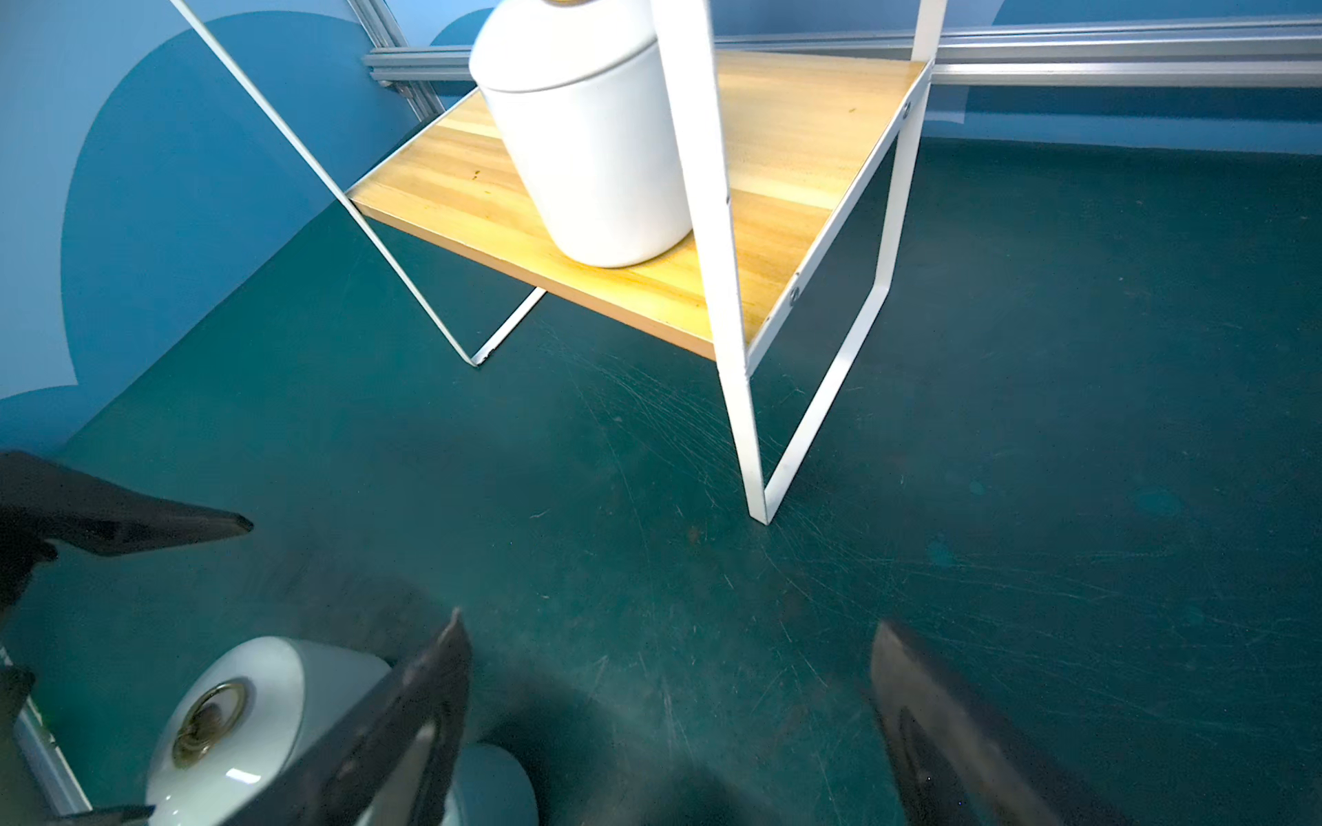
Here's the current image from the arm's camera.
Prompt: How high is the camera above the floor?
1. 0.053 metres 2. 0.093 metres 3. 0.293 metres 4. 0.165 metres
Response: 3

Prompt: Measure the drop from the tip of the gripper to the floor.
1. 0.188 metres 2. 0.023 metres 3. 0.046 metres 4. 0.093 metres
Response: 1

